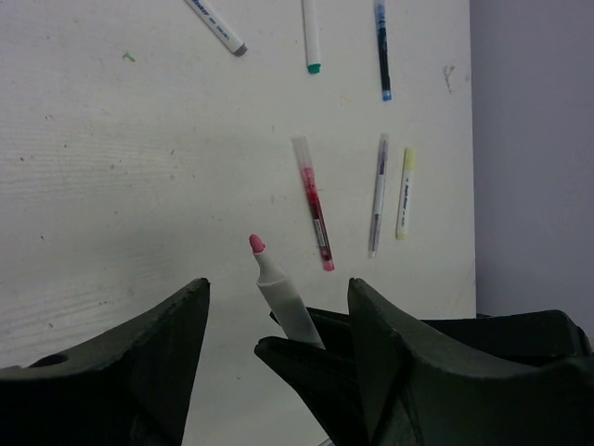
Only counting the approach direction, the white pen @ (x=209, y=14) is forward of the fingertip plane by 23.1 cm.
The lateral shift required before the jaws line up with the white pen @ (x=209, y=14) is 6.4 cm to the left.
